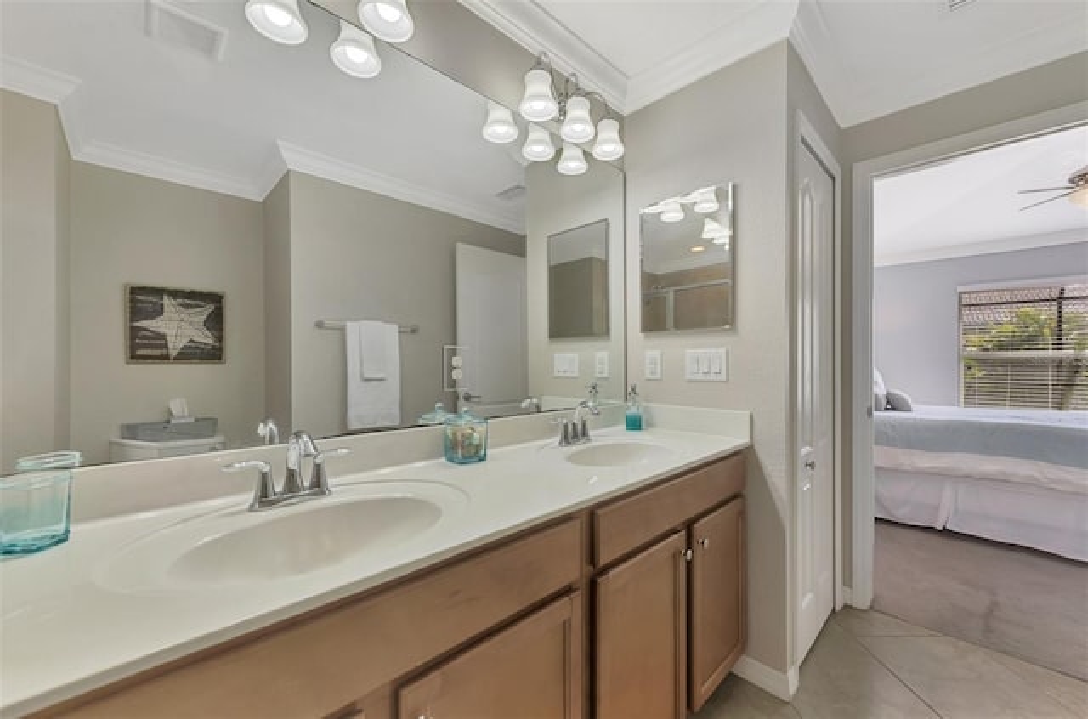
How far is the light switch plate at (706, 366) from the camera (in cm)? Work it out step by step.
Endpoints: (684, 364), (728, 364)
Actual size: about 16.6 cm
Size in pixels = 728 - 684 = 44 px
Focal length: about 450 px
Distance = focal length * actual size / size in pixels = 450 * 16.6 / 44 = 169.8 cm
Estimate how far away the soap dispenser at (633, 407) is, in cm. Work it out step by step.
Endpoints: (633, 384), (633, 431)
Actual size: about 19.9 cm
Size in pixels = 431 - 384 = 47 px
Distance = focal length * actual size / size in pixels = 450 * 19.9 / 47 = 190.5 cm
